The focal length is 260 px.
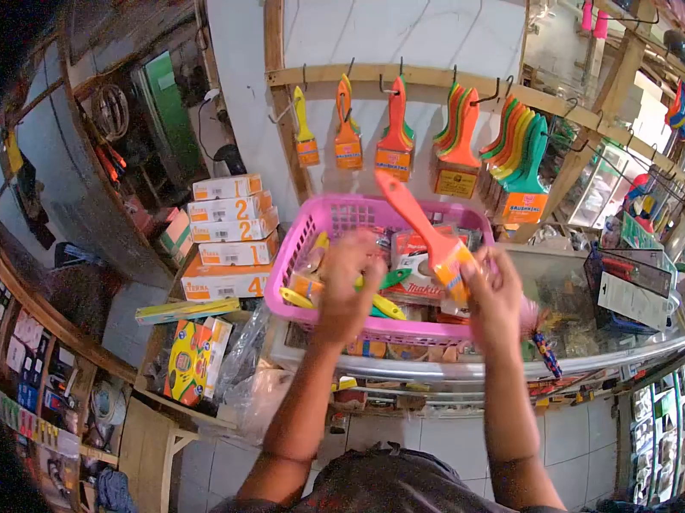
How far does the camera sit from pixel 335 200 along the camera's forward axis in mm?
628

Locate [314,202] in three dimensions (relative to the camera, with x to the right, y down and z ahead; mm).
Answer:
(-66, -126, 607)

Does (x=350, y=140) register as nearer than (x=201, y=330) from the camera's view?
Yes

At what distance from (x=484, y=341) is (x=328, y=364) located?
7.73 inches

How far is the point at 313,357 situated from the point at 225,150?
0.69 m

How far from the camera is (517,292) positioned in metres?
0.26

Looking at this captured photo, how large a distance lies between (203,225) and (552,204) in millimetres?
991

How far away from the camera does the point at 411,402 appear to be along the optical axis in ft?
3.37

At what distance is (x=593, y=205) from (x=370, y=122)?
2.52 m

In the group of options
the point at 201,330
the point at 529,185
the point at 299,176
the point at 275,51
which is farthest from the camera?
the point at 299,176

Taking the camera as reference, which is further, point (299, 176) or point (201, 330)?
point (299, 176)

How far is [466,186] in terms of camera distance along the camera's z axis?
403mm

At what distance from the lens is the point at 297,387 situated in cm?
33.4

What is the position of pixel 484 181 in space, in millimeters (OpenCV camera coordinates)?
(272, -150, 445)

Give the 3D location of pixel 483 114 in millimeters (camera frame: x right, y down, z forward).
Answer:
(298, -317, 455)

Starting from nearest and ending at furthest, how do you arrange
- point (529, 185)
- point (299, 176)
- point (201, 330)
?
1. point (529, 185)
2. point (201, 330)
3. point (299, 176)

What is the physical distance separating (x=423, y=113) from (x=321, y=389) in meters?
0.56

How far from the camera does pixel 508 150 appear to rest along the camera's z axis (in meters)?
0.39

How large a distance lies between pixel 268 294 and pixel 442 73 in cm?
52.7

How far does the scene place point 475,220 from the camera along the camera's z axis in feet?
1.72

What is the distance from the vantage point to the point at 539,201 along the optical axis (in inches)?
14.65

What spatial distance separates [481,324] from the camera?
0.865 feet
